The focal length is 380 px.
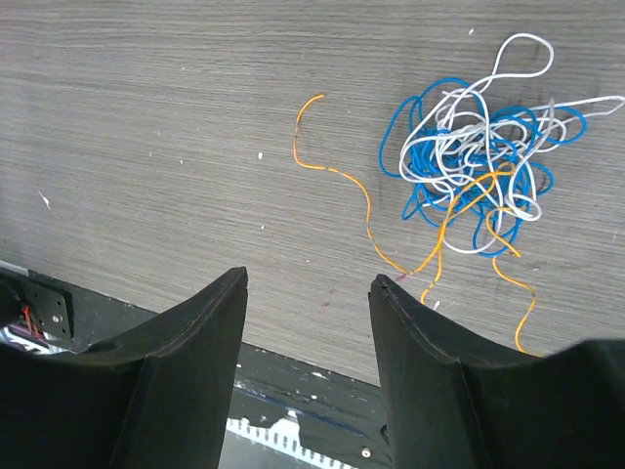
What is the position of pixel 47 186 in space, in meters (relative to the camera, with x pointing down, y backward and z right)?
(-0.053, -0.415, -0.292)

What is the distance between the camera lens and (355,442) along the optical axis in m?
0.375

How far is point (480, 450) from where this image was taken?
58 mm

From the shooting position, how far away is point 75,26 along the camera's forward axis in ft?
1.102

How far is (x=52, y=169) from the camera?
1.323 ft

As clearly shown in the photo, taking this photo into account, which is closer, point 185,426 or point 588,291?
point 185,426

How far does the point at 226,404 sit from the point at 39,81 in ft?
1.329

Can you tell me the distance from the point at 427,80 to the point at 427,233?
0.353 feet

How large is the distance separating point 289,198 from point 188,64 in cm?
13.7

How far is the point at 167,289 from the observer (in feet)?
1.314

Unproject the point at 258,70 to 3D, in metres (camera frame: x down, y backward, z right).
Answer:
(-0.125, -0.292, -0.043)

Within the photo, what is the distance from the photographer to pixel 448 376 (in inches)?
2.47

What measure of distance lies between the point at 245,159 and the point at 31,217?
0.300 meters

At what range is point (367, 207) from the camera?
297 mm

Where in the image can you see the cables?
(459, 161)

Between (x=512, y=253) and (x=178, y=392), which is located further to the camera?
(x=512, y=253)

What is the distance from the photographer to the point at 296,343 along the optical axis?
0.364 m

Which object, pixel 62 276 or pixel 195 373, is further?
pixel 62 276
